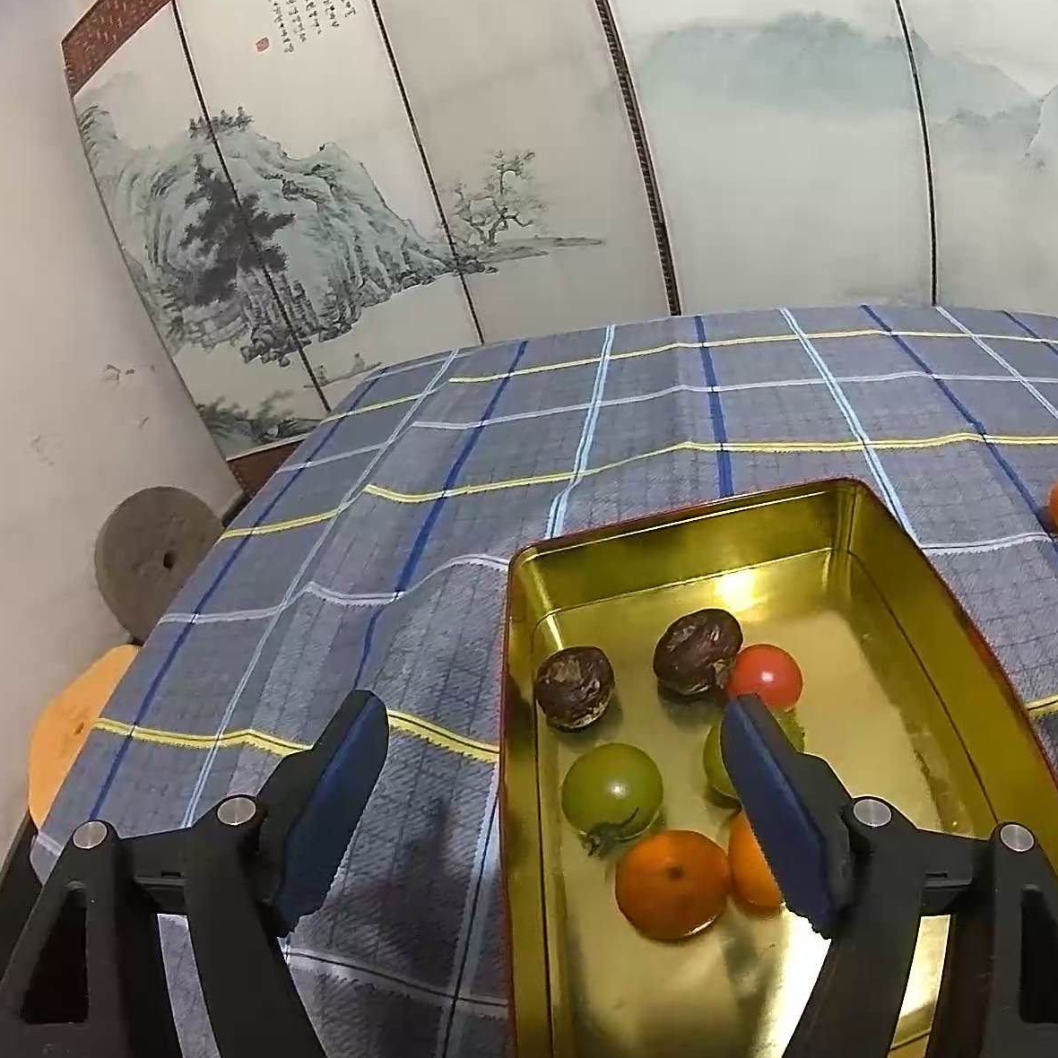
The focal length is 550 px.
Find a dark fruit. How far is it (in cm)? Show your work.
Location: (696, 651)
Endpoints: (675, 691), (718, 608)
Size in the image = √((718 − 675)² + (691 − 608)²) = 93 px
Real size ≈ 3.9 cm
Distance from the camera = focal length × real size ÷ size in the image = 550 × 3.9 ÷ 93 = 23.1 cm
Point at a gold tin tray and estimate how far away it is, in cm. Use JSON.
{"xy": [910, 707], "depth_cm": 19.2}
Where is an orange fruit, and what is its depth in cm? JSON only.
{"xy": [672, 881], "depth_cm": 14.6}
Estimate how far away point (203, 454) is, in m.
1.536
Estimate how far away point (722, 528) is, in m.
0.256
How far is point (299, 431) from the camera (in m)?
1.467
